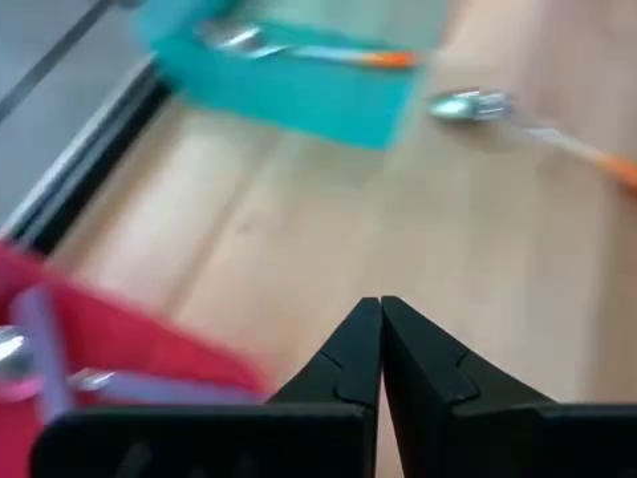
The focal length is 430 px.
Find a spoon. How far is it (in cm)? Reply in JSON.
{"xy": [239, 39], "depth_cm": 32.3}
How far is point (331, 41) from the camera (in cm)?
34.9
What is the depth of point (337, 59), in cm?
33.9
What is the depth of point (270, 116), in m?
0.300
